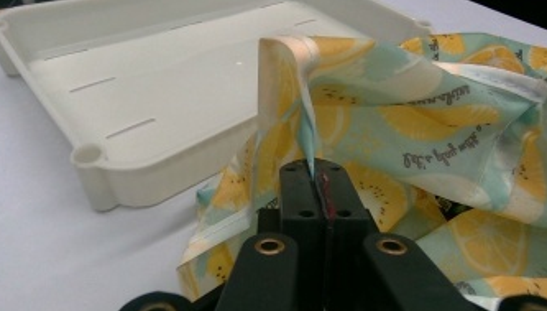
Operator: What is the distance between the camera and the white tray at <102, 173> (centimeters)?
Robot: 17 cm
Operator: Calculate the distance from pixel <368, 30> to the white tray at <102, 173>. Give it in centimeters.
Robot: 31 cm
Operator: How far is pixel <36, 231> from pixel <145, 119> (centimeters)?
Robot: 10 cm
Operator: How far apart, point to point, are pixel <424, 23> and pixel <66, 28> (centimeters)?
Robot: 32 cm
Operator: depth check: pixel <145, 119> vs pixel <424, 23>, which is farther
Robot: pixel <424, 23>
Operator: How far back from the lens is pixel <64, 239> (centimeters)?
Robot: 18 cm
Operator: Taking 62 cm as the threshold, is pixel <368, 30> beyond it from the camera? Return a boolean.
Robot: false
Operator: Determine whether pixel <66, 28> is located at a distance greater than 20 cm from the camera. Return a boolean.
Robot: true
